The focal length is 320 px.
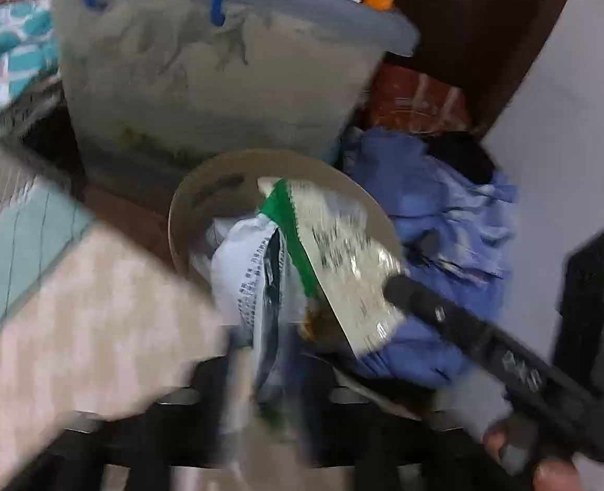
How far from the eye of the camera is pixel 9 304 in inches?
5.43

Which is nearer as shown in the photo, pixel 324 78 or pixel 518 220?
pixel 324 78

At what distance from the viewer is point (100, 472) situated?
0.053 metres

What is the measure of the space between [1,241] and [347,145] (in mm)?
692

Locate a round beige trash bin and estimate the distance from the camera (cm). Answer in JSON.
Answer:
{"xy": [193, 202], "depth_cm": 28.6}

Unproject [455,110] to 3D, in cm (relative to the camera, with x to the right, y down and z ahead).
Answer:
(50.3, -43.2, 88.1)

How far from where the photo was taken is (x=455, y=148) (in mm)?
719

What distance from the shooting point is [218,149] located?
362mm

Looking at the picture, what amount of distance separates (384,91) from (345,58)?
2.419ft

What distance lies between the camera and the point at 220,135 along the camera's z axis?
13.59 inches

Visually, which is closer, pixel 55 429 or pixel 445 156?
pixel 55 429

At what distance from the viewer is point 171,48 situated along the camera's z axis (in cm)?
26.5

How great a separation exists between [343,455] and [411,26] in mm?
314

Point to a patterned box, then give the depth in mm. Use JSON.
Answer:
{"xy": [26, 306], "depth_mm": 143}

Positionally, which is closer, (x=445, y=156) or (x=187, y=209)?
(x=187, y=209)

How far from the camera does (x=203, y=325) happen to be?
173 millimetres

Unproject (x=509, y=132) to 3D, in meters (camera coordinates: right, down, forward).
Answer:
(0.664, -0.355, 0.809)

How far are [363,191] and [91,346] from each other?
0.289m

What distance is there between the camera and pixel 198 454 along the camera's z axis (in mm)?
70
